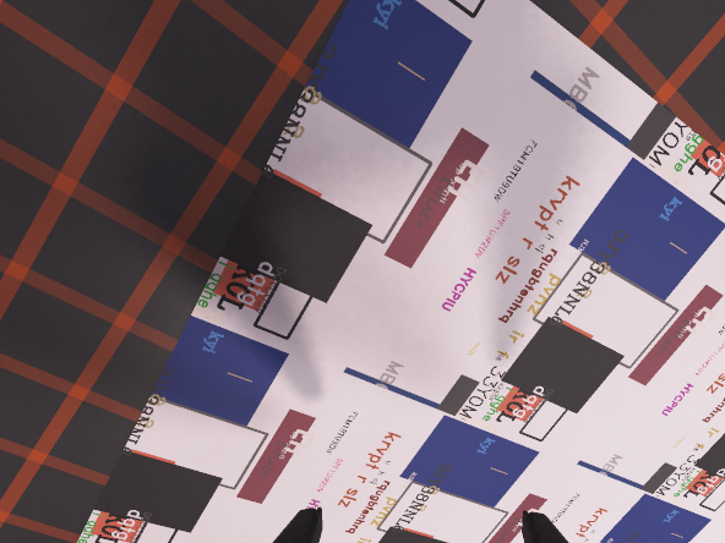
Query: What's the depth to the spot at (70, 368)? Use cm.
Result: 14.0cm
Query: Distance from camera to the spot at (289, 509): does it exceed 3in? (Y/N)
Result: Y
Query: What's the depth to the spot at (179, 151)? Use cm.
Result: 11.8cm
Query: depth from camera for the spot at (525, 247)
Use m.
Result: 0.135m
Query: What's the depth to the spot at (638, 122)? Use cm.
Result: 12.2cm
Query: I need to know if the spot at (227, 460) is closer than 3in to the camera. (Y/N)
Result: N
